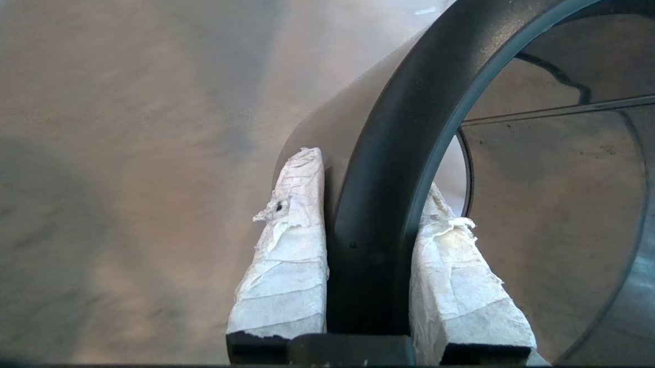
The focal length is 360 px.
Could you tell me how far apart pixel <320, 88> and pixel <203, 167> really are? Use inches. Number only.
12.5
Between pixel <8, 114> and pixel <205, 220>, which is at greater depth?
pixel <205, 220>
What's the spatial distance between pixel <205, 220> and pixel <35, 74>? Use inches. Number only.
12.3
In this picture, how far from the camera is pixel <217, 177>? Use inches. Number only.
25.5
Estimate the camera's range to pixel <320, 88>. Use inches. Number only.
31.2
